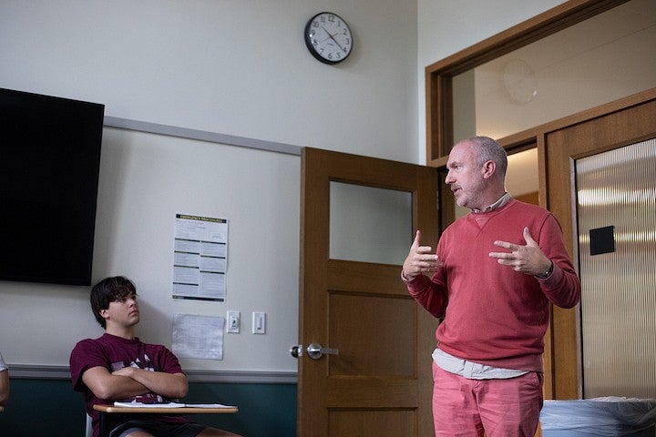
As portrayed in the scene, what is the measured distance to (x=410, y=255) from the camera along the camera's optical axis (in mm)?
2367

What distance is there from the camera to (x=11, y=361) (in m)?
3.51

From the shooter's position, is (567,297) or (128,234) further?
(128,234)

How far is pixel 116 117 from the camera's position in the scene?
392 centimetres

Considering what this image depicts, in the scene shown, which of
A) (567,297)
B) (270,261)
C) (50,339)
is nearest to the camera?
(567,297)

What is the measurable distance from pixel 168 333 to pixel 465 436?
202 cm

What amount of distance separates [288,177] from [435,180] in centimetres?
85

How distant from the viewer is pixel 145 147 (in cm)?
399

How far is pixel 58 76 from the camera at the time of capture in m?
3.82

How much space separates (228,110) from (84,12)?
2.77 feet

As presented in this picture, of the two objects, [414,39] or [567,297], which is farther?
[414,39]

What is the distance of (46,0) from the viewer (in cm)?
384

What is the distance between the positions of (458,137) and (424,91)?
37 cm

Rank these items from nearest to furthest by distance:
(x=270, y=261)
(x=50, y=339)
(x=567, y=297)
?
(x=567, y=297) → (x=50, y=339) → (x=270, y=261)

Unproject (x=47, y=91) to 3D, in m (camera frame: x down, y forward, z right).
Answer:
(-0.59, 3.78, -1.30)

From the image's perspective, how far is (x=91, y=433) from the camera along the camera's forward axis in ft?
11.2

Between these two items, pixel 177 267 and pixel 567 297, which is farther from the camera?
pixel 177 267

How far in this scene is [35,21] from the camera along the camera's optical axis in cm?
379

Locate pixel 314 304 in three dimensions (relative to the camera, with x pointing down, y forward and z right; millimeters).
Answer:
(426, 4035, -65)

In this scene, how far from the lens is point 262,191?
4297 millimetres

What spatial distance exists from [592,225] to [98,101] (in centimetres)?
238

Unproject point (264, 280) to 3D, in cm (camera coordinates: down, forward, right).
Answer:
(32, 423, -33)

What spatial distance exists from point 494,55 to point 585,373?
6.00 ft
